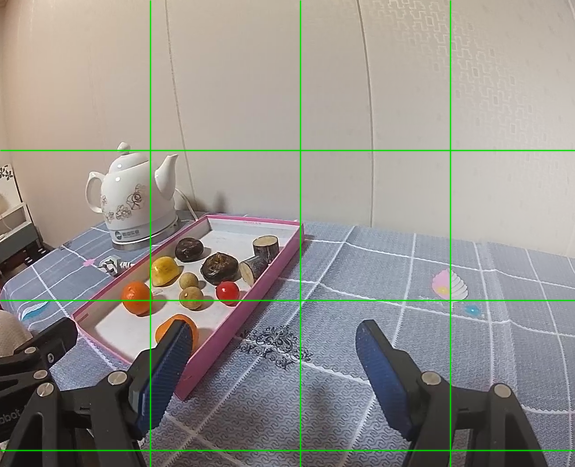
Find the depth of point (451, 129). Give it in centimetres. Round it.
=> That's 33 cm.
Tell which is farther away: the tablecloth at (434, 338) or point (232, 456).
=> The tablecloth at (434, 338) is the farther one.
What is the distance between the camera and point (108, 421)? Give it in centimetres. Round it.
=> Roughly 5 cm.
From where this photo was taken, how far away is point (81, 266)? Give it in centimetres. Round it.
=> Its depth is about 41 cm.
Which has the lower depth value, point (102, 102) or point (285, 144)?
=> Point (285, 144), by the look of it.
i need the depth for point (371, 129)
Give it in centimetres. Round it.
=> 39 cm.
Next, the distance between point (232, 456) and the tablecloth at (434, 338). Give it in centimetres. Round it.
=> It comes to 21 cm.
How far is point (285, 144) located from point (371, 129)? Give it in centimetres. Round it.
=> Roughly 15 cm.
